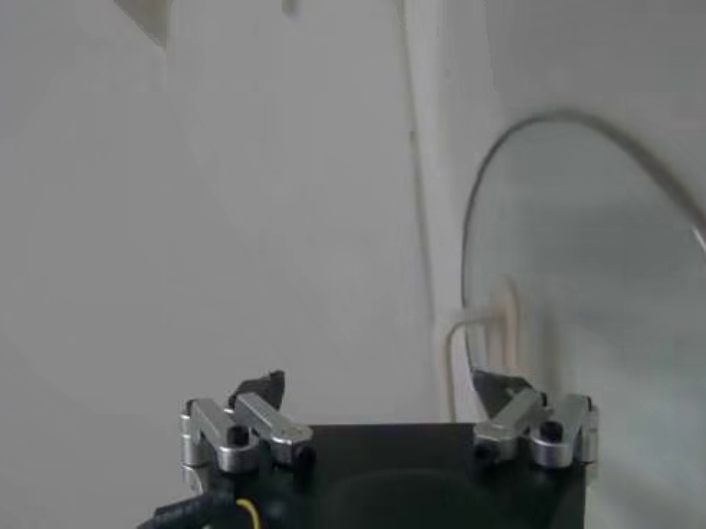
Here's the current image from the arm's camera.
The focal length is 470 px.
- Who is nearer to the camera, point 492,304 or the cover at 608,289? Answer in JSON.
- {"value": "cover at 608,289"}
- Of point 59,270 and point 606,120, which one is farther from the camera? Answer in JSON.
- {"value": "point 59,270"}
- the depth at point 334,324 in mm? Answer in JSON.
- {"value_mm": 539}
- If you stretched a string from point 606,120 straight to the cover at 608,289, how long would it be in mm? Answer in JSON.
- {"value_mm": 76}
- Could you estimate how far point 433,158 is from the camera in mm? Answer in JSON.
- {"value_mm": 471}
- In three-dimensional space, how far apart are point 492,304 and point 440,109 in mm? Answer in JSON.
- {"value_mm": 183}
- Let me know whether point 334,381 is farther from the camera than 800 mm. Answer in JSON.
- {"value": false}
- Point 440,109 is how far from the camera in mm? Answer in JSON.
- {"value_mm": 425}
